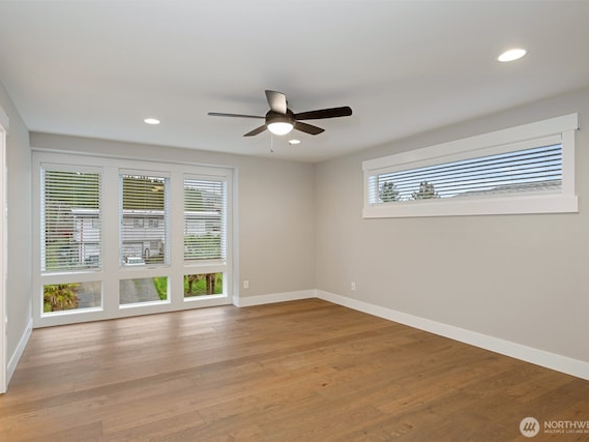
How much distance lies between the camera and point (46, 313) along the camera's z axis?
4569mm

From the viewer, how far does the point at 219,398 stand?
2.72 m

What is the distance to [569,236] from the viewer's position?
10.6 feet

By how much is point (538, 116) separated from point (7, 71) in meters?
4.51

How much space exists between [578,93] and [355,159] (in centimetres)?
283

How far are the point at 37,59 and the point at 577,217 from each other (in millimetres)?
4444

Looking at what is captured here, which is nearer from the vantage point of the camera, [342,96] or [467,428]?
[467,428]

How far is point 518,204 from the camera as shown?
358cm

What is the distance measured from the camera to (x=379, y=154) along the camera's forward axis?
16.9ft

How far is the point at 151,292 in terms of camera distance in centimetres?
526

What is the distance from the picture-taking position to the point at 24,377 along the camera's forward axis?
3032 mm

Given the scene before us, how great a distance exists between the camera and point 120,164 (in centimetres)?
495

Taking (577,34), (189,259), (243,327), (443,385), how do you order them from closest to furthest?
(577,34)
(443,385)
(243,327)
(189,259)

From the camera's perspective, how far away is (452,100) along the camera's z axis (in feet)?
11.1

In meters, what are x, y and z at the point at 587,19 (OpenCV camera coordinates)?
(1.65, -1.14, 2.08)

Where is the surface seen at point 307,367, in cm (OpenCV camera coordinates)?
(12, 135, 331)

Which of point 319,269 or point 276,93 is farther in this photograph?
point 319,269

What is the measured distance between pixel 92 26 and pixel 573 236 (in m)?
4.01

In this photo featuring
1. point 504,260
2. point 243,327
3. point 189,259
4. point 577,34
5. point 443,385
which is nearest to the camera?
point 577,34

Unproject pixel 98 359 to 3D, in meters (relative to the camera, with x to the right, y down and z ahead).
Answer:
(-1.91, 1.35, 3.44)

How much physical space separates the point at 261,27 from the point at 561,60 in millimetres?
2126

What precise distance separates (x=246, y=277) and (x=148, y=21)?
14.1 ft

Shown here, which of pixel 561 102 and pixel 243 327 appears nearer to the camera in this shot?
pixel 561 102
